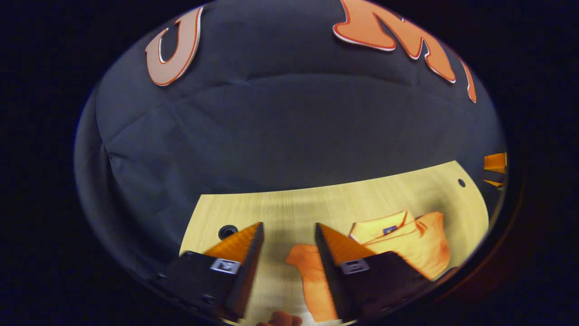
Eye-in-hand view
Would you say the pale wooden bench @ column 316, row 203 sits under 20 cm away from the camera? Answer yes or no.
=> No
How much greater is the camera distance to the table @ column 298, row 208 than to the surface at column 245, row 88? Give it in centimetres.
=> The range offset of the table @ column 298, row 208 beyond the surface at column 245, row 88 is 17.7 cm.
Estimate the depth separation of the surface at column 301, row 182 relative to the surface at column 274, row 149. Give it in centimetres.
=> The depth gap between the surface at column 274, row 149 and the farther surface at column 301, row 182 is 8.8 cm.
Camera distance of the collar @ column 380, row 226? Give it in centimetres.
=> The distance between the lens and the collar @ column 380, row 226 is 28.8 cm.
